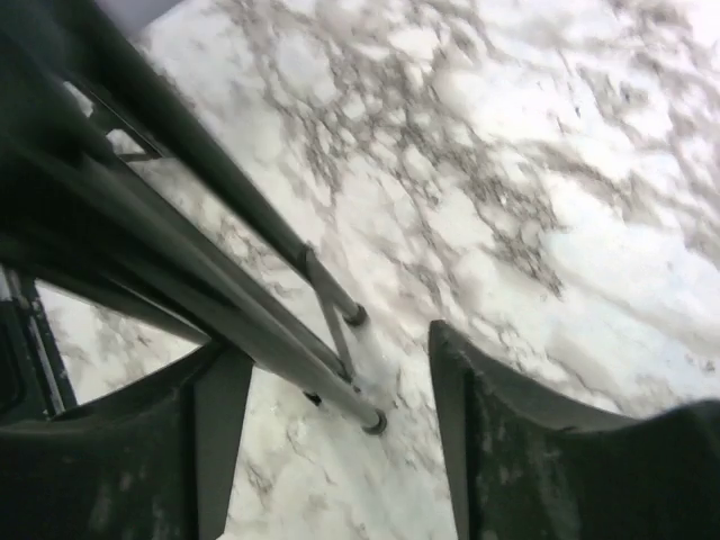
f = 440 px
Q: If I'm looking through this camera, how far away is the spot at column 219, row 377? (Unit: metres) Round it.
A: 0.11 m, roughly.
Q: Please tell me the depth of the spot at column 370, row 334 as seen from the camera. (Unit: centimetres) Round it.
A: 35 cm or so.
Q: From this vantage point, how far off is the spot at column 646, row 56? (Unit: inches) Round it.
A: I'd estimate 15 in.
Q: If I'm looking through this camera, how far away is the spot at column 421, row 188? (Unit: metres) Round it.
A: The camera is 0.39 m from the spot at column 421, row 188.
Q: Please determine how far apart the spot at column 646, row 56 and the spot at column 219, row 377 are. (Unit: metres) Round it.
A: 0.45 m or so.
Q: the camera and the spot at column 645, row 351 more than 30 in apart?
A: no
